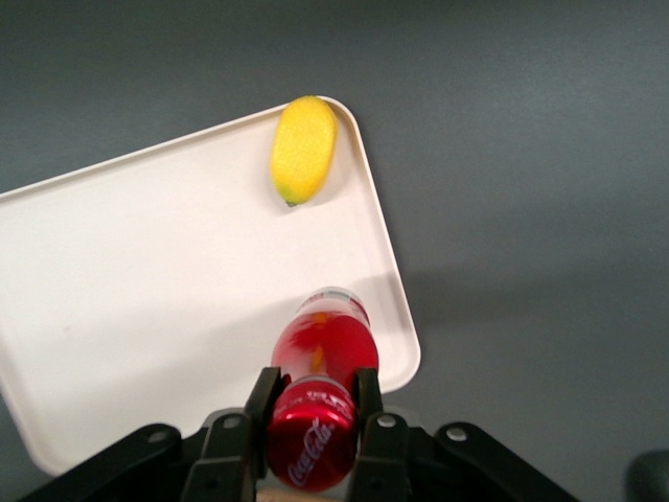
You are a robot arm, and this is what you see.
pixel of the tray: column 158, row 281
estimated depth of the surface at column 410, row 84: 13.4 inches
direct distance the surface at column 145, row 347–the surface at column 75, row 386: 3.1 inches
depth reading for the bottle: 6.1 inches
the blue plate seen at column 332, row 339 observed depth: Blue plate not visible
